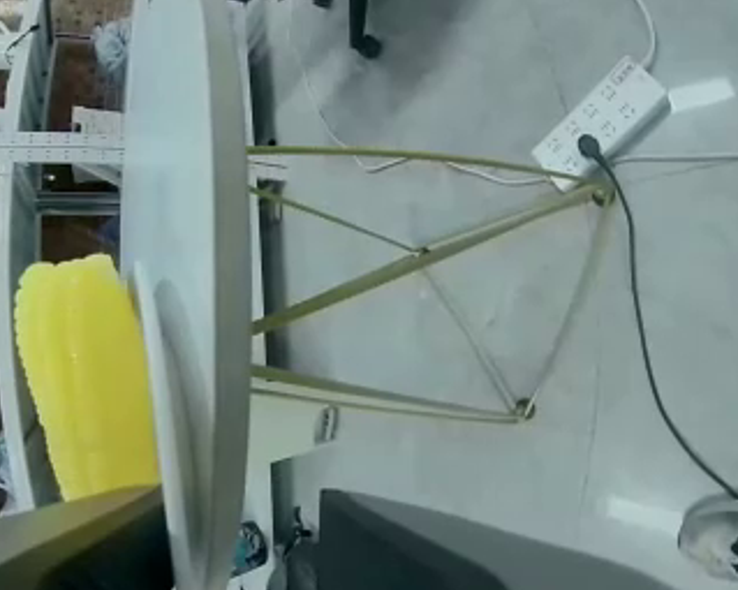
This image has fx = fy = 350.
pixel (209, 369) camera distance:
0.071 metres
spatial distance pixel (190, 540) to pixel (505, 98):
0.806 metres
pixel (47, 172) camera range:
1.110 metres
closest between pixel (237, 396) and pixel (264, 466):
Pixel (237, 396)
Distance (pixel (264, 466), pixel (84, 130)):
1.503 metres
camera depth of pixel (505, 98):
0.662 metres
